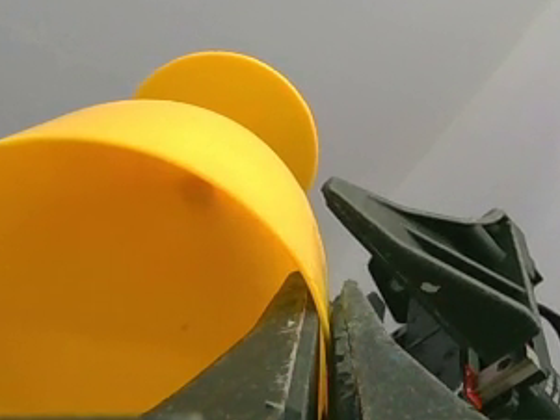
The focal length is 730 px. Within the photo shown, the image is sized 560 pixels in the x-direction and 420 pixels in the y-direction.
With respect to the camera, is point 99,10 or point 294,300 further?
point 99,10

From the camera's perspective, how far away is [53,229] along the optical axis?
0.170m

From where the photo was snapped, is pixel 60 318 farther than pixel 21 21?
No

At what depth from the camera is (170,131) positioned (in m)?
0.142

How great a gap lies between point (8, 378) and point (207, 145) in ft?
0.225

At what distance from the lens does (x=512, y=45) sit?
1.038m

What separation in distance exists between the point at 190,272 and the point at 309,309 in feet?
0.220

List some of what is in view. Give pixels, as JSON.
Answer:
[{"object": "glass", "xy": [71, 264]}]

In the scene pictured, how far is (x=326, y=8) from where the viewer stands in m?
0.872

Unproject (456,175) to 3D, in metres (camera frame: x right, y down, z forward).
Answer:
(0.267, -0.052, 1.082)

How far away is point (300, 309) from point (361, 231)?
10.6 centimetres

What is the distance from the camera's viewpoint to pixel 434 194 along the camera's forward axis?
1.112m

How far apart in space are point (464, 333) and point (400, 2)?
74.6 cm

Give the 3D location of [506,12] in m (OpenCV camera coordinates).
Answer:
(0.318, -0.277, 0.992)

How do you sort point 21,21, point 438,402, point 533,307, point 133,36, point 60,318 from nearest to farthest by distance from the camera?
point 438,402 < point 60,318 < point 533,307 < point 21,21 < point 133,36

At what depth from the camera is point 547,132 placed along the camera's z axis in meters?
0.967

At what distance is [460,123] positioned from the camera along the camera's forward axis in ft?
3.583

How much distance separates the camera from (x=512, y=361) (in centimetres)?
23.8
